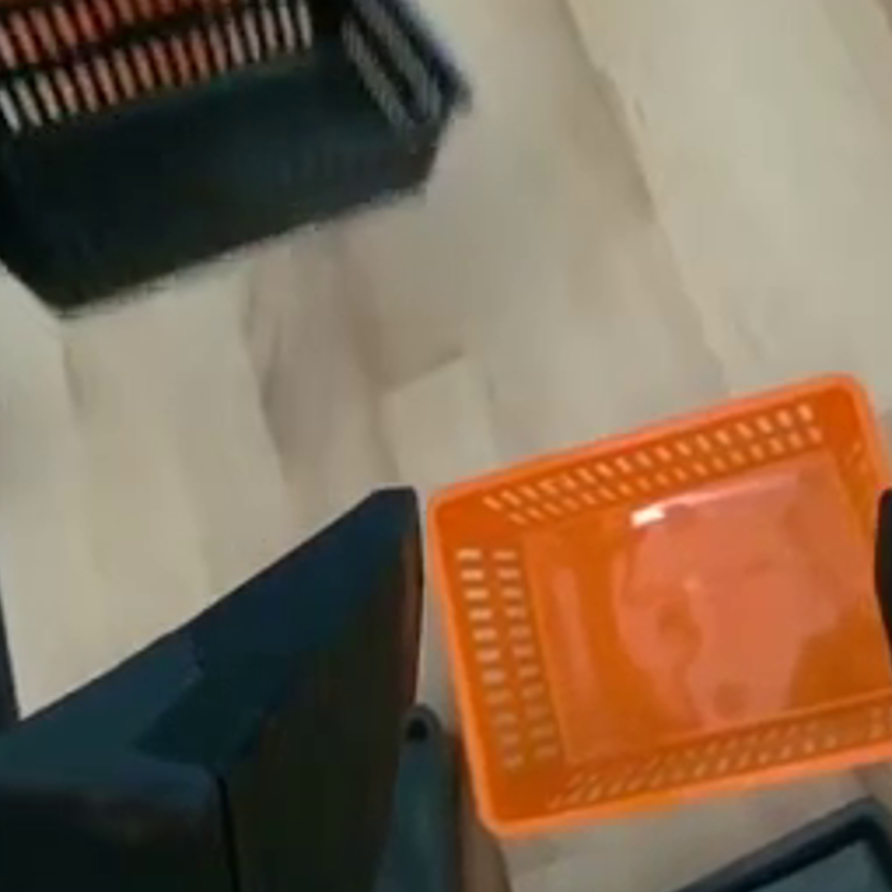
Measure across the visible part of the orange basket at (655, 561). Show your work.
Physical span ≈ 11.4 cm
Edge pixels: (640, 435), (714, 791)
Span in the image = √((714 − 640)² + (791 − 435)²) = 364 px
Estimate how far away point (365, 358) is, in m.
0.48
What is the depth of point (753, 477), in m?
0.41
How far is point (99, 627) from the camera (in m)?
0.49
